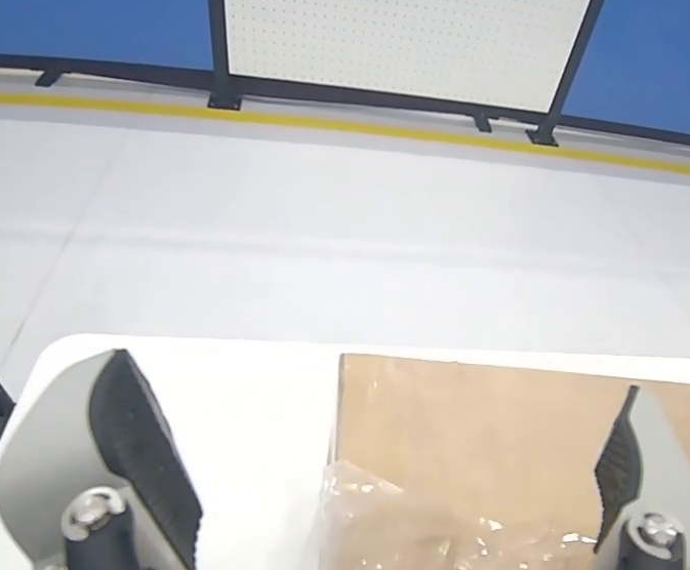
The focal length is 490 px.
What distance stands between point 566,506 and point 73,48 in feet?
8.481

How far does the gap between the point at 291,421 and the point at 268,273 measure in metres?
1.136

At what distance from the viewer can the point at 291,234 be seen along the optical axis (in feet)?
5.510

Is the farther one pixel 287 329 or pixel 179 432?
pixel 287 329

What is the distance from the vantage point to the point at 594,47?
222.8 cm

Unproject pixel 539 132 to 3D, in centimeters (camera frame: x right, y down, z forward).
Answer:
(95.9, -75.0, 247.8)

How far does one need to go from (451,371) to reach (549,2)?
2.352 metres

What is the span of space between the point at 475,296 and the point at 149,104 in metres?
1.641

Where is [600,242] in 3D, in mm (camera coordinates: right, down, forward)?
(972, -167, 1844)

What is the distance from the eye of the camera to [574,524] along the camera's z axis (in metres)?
0.192

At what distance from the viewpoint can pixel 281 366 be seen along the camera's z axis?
0.452 m

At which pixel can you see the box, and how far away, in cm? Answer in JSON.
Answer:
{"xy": [511, 428], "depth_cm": 22.9}

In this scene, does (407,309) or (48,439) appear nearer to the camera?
(48,439)

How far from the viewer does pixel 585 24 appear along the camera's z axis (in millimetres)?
2158

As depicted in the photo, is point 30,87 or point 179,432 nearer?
point 179,432

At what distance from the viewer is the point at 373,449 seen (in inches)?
8.42

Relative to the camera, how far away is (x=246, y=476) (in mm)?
368

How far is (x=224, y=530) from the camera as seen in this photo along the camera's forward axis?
33.5 centimetres
